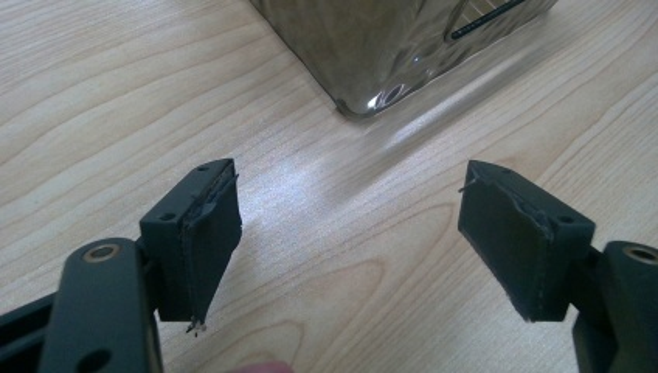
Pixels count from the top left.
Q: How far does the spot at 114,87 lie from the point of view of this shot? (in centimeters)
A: Around 13.9 centimeters.
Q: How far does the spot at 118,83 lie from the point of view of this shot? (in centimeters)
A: Around 14.0 centimeters.
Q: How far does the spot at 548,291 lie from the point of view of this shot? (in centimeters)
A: Around 7.2 centimeters.
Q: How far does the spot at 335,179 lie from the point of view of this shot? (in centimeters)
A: Around 13.7 centimeters.
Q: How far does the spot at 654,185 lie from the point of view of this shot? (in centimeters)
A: Around 15.6 centimeters.
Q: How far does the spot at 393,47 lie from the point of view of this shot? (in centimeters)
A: Around 10.9 centimeters.
